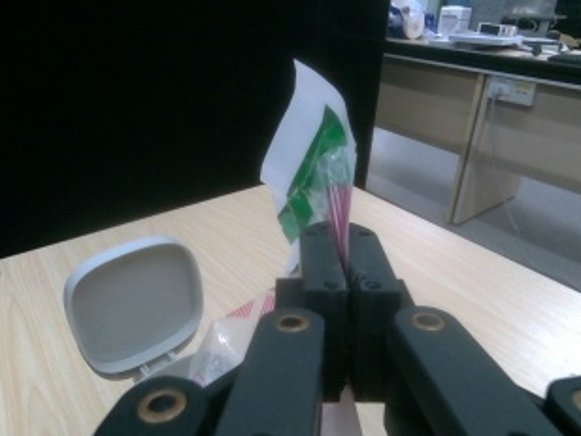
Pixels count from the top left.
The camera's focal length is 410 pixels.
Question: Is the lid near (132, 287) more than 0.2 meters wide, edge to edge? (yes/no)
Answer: no

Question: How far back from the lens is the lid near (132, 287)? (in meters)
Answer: The depth is 0.227 meters.

